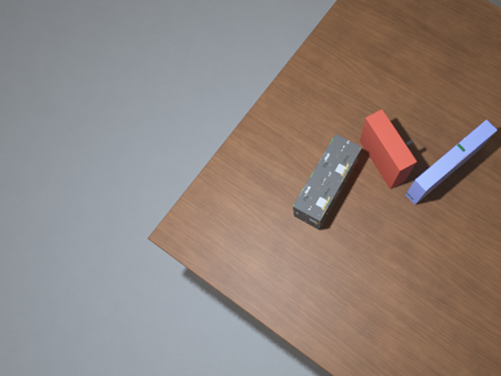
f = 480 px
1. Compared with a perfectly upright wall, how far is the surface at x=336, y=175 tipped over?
90 degrees
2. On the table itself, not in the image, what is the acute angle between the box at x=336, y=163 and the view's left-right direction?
59 degrees
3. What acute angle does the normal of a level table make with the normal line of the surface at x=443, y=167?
0 degrees
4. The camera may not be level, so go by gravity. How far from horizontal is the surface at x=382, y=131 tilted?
0 degrees
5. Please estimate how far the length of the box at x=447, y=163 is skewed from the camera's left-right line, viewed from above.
38 degrees
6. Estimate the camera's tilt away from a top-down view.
18 degrees
